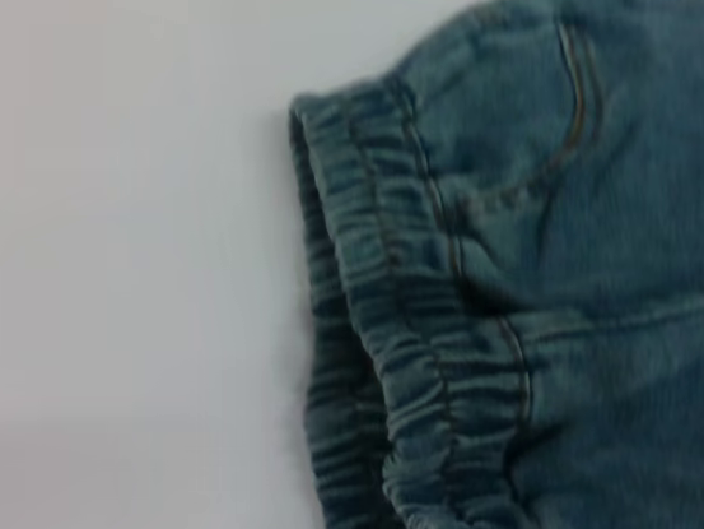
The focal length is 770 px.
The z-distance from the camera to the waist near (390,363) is 25.8 centimeters.
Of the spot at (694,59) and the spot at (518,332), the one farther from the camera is the spot at (694,59).
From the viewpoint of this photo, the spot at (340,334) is 27.7 centimeters away.
